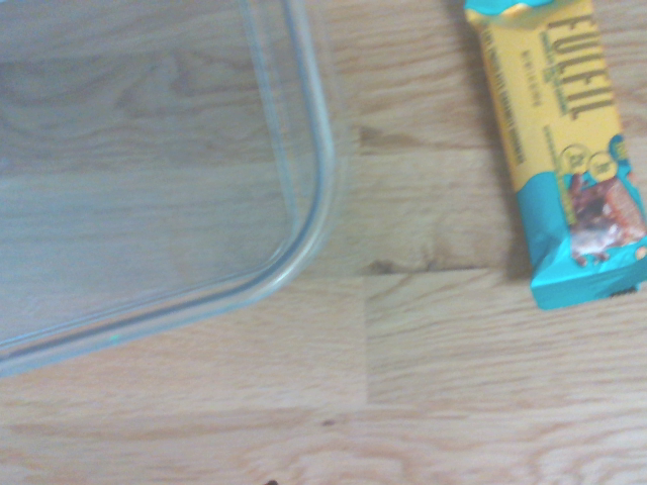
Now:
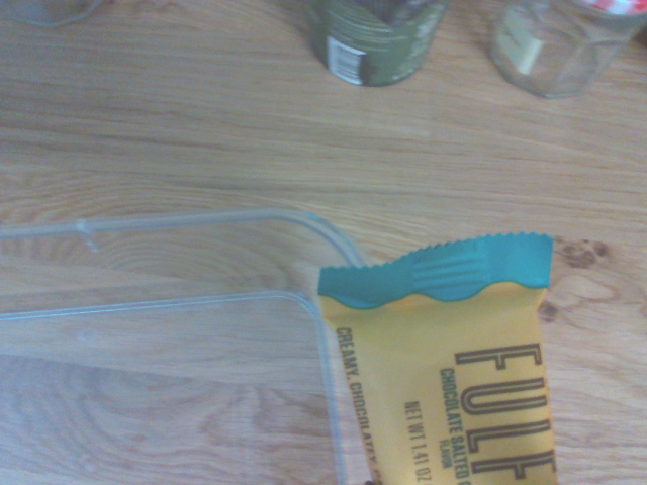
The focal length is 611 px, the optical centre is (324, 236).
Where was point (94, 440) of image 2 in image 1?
[8, 135]
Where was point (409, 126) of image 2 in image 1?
out of view
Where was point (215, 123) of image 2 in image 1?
out of view
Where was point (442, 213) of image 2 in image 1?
out of view
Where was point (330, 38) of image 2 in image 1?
out of view
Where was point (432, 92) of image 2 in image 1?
out of view
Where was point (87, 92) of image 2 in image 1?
out of view
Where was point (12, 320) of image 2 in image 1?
out of view
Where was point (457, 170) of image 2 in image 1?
out of view
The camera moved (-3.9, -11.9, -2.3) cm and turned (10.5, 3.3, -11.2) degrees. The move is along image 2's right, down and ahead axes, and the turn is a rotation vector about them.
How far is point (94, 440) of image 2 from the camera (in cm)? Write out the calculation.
Match in image 1: (8, 135)
Lens distortion: small
With the camera's turn undone = (8, 135) rotated by (-10.5, -3.3, 11.2) degrees = (-15, 183)
Parallax in y = 183 - 440 = -257 px
Pixels from centre = 183 - 236 = -53 px
Depth = (focal length * move down - pixels from centre * move ahead) / parallax = (611 * (-11.9) - (-53) * (-2.3)) / (-257) = (-7270.9 - 121.9) / (-257) = -7392.8 / (-257) = 28.8 cm
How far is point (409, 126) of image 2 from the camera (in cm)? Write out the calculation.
Match in image 1: out of view, so can't triangulate
Depth by eye ≈ 35.5 cm
